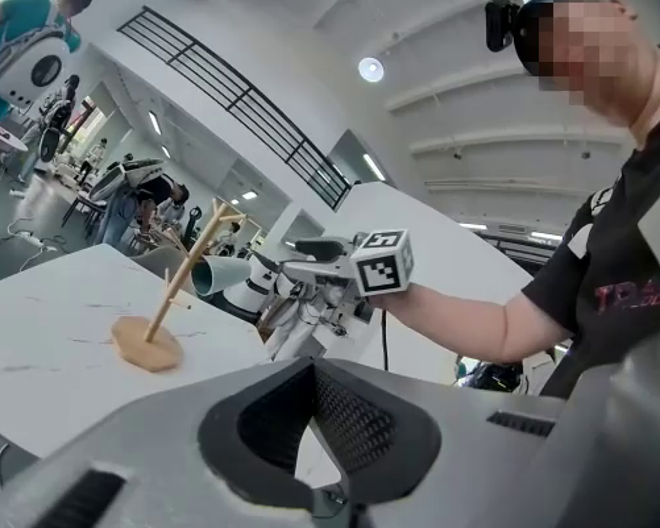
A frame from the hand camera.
Operator: Say whether the spot at pixel (270,181) is located less than 5 metres from the camera that shot this. Return a boolean.
Robot: true
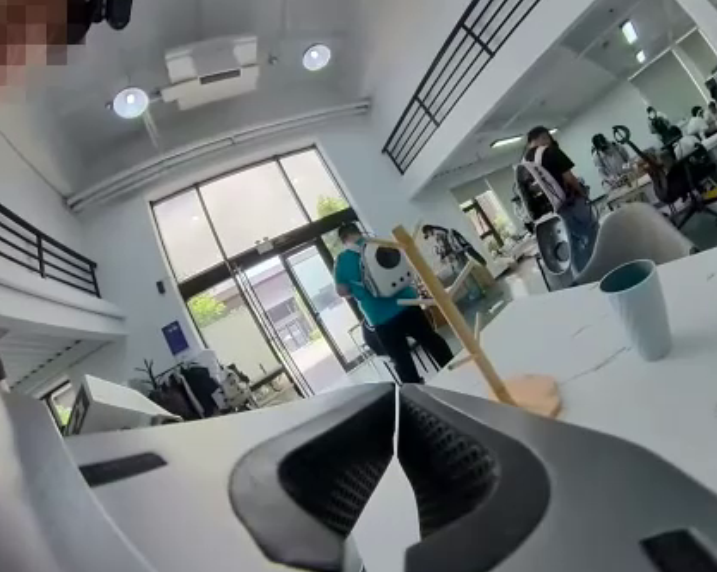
Operator: Say whether the spot at pixel (193,179) is located less than 3 metres from the camera that shot this. Return a boolean.
Robot: false
